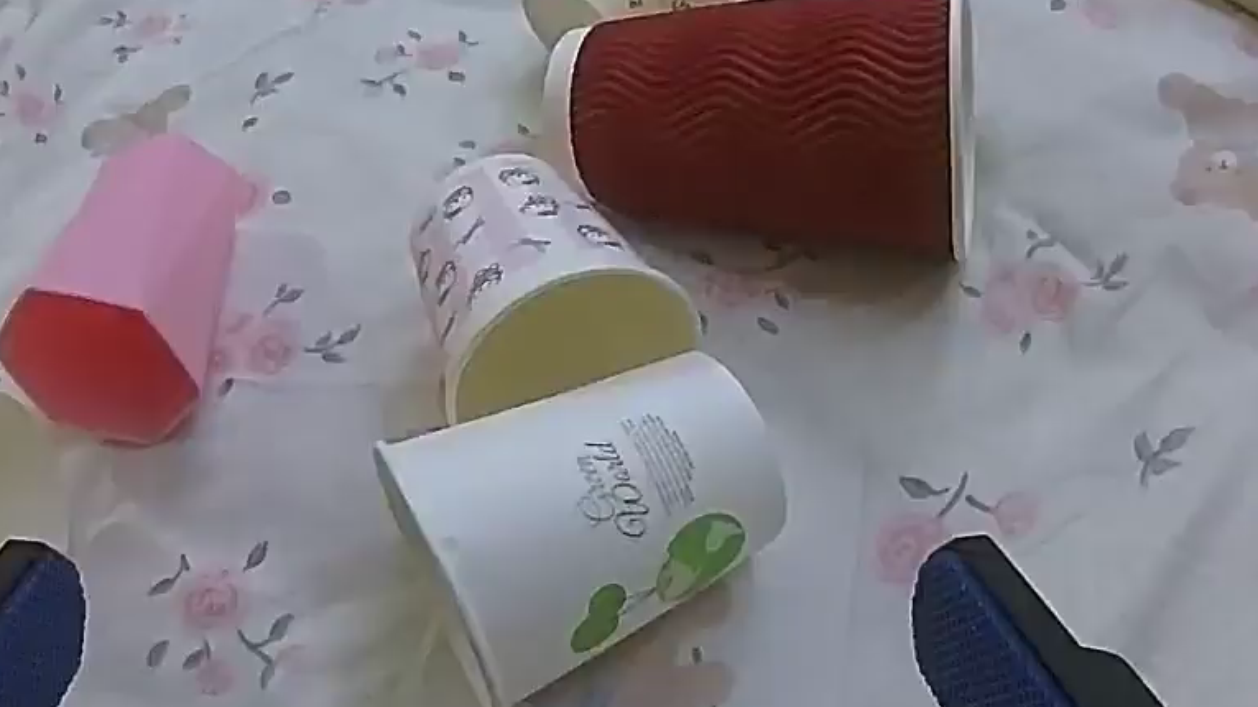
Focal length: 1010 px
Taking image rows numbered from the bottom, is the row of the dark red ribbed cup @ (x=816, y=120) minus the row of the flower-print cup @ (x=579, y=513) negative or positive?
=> positive
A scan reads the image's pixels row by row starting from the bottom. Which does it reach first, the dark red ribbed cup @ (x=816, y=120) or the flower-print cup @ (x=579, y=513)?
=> the flower-print cup
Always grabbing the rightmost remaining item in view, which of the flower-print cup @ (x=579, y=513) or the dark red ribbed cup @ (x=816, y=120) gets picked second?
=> the flower-print cup
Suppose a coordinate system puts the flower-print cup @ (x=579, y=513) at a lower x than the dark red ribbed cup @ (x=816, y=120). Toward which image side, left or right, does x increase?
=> right
